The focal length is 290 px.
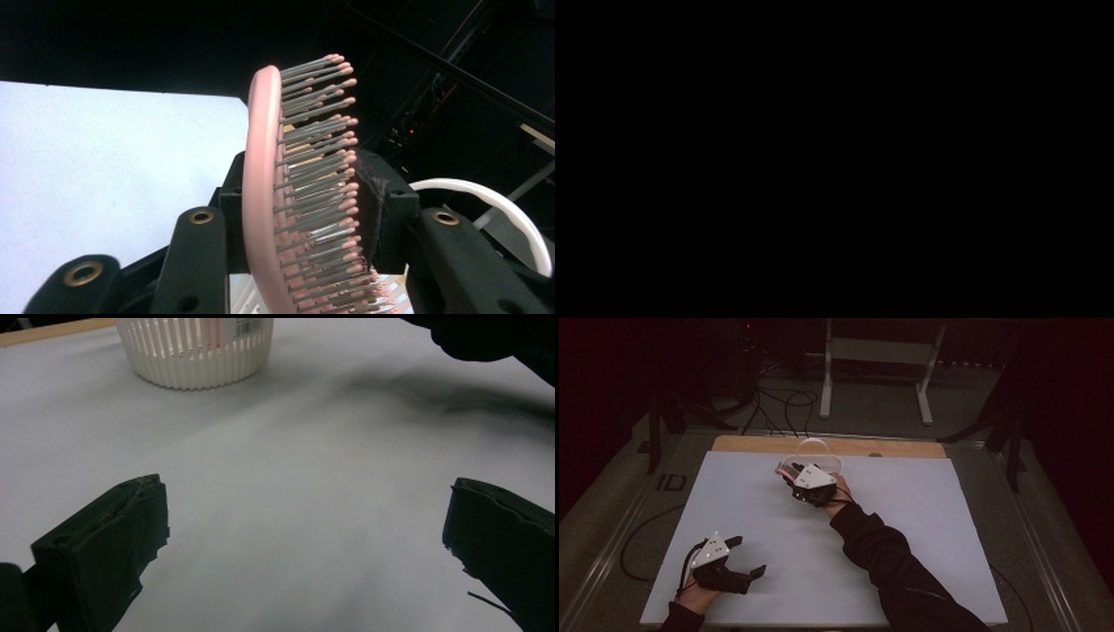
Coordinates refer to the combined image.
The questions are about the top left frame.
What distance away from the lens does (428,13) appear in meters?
1.192

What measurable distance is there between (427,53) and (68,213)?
41.08 inches

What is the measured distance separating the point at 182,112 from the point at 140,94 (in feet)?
0.176

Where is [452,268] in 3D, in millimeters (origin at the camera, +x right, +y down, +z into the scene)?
(34, 22, 55)

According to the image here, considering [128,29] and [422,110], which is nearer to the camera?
[128,29]

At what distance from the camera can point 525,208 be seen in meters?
1.218

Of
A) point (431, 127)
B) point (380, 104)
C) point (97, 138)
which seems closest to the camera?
point (97, 138)

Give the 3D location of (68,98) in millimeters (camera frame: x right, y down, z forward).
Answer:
(-217, -60, 295)

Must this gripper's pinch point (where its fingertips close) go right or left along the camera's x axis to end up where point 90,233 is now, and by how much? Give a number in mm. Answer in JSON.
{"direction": "left", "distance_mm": 141}

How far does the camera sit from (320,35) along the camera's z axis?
4.102 feet

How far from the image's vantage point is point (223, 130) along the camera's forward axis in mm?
370

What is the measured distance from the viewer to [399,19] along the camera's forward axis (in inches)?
50.65

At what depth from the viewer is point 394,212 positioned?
0.076 m

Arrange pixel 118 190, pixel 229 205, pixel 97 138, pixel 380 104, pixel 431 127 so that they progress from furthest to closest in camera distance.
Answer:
pixel 431 127
pixel 380 104
pixel 97 138
pixel 118 190
pixel 229 205

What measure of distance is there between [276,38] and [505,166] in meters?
1.180

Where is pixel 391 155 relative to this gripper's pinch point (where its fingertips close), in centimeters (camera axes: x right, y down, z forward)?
(67.0, -1.5, 156.6)

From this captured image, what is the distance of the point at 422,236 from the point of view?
0.069 meters

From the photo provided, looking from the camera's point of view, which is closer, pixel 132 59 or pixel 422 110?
pixel 132 59

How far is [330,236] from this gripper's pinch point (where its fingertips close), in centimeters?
3.7

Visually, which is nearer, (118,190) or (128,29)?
(118,190)

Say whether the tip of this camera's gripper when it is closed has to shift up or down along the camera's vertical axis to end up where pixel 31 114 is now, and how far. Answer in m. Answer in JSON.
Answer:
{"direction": "up", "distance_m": 0.045}

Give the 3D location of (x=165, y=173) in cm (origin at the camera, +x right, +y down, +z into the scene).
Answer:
(-10.7, 1.6, 27.3)

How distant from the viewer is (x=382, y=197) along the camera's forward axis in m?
0.078

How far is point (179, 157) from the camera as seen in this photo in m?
0.297

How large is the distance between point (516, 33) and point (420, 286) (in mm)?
1964

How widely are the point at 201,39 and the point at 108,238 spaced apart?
1034 mm

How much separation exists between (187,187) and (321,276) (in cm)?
21.5
